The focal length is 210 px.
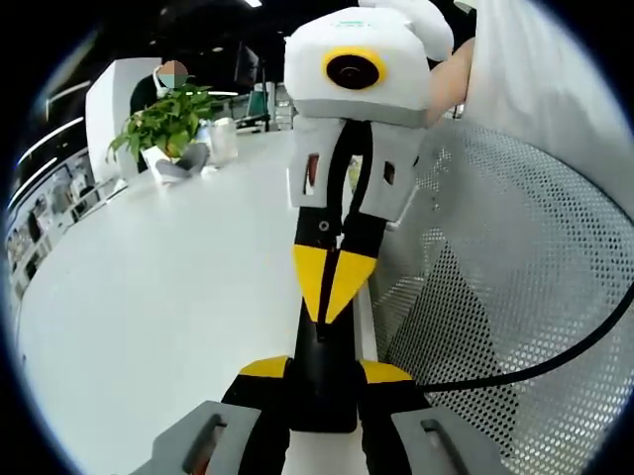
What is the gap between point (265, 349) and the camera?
0.133 m

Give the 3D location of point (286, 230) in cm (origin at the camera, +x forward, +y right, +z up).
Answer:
(24.9, -5.0, 3.2)

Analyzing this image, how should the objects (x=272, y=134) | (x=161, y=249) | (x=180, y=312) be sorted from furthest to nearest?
(x=272, y=134) → (x=161, y=249) → (x=180, y=312)

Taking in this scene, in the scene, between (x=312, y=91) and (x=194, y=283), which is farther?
(x=194, y=283)

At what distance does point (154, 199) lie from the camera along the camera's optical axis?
37.4 centimetres

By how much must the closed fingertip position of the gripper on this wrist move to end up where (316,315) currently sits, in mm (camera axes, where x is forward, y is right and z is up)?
(2, -5, 14)

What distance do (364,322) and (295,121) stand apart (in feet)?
0.483

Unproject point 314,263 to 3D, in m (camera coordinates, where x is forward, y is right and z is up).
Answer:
(0.119, -0.008, -0.004)

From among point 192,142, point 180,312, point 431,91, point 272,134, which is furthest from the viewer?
point 272,134

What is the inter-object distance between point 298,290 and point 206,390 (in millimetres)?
112

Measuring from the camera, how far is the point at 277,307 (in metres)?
0.163

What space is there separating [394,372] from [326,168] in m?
0.113

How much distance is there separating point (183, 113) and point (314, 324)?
659 millimetres

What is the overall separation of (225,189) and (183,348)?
0.330 metres

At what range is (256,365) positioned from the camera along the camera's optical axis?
8.6 cm

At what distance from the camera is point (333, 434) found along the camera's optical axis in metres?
0.088

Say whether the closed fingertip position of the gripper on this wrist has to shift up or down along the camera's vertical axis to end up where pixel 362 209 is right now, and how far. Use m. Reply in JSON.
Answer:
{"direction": "up", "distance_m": 0.076}

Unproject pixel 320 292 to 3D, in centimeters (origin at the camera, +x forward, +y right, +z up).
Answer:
(12.2, -0.4, -2.1)

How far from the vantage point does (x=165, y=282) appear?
0.176 metres

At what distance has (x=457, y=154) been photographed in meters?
0.156

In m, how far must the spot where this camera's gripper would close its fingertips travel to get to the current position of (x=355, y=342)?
0.027

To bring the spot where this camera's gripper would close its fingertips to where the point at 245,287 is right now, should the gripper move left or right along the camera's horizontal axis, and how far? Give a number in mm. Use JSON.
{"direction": "left", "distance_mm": 72}

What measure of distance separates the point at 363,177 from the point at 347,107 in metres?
0.043

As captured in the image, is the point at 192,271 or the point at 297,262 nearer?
the point at 297,262

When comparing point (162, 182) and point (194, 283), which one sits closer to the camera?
point (194, 283)

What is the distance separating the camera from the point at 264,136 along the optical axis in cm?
104.9

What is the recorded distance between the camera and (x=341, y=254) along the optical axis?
0.384ft
